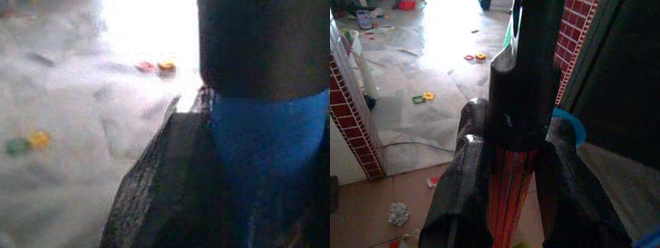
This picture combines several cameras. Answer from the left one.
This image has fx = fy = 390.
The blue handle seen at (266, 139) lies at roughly 6.3 centimeters from the camera.
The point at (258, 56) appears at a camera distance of 5.9 centimeters.
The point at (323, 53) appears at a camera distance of 6.0 centimeters.
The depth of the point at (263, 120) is 6.2 centimeters.
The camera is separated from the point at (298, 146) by 6.6 centimeters.
